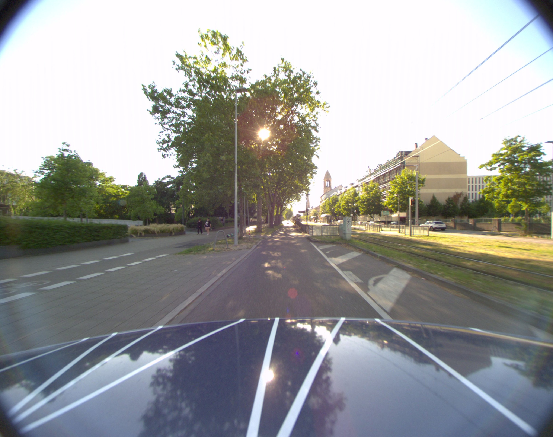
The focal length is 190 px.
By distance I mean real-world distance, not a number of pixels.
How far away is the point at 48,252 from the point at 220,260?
23.3ft

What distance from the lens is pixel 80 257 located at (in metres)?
7.95

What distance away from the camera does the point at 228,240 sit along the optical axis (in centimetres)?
1470

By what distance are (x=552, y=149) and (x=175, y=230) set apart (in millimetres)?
33970

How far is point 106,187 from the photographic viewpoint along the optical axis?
141ft

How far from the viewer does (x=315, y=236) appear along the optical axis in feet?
48.9

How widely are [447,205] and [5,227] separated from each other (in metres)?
60.3

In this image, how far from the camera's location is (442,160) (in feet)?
149

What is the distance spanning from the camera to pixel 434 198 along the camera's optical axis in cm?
4315

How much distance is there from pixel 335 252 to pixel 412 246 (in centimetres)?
608

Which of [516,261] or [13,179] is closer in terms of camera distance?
[516,261]

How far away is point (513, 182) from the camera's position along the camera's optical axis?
18630mm

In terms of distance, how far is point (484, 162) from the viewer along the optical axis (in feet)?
67.3

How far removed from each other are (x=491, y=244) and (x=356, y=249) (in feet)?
32.9

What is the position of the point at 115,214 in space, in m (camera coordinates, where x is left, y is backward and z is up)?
(35.40, -42.33, 1.45)

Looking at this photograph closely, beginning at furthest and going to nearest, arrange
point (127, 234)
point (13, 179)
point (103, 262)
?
point (13, 179), point (127, 234), point (103, 262)

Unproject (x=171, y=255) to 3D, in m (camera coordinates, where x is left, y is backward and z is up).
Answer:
(4.72, -8.63, -1.54)

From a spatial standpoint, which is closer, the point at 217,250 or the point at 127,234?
the point at 217,250

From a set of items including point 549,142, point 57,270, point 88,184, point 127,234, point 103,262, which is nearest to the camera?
point 57,270

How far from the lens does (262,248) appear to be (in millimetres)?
10930

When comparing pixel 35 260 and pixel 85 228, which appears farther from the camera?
pixel 85 228

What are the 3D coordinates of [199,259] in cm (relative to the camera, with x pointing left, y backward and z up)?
(317, -784, -157)

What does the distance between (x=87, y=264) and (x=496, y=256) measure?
1614cm
